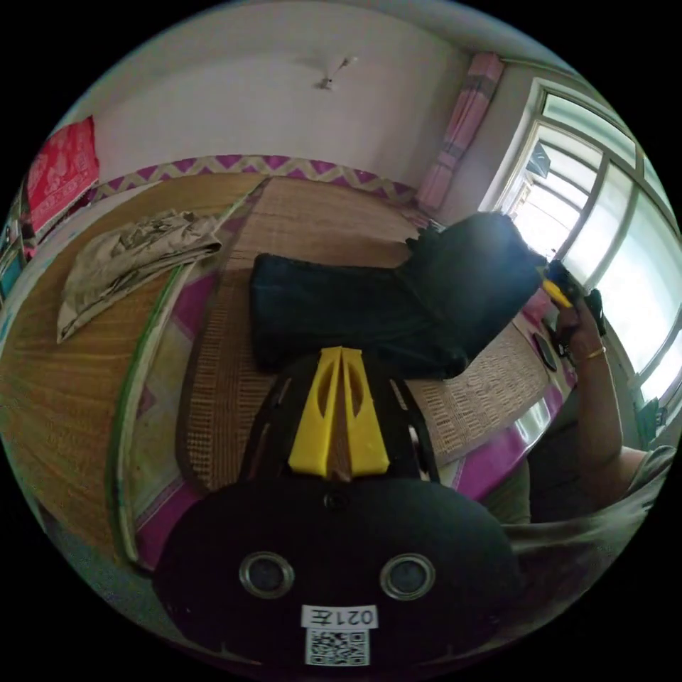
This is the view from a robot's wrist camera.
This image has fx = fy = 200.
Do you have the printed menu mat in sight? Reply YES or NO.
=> NO
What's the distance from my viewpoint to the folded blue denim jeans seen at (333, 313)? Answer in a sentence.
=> It's about 0.309 m away.
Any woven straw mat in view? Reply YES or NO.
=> YES
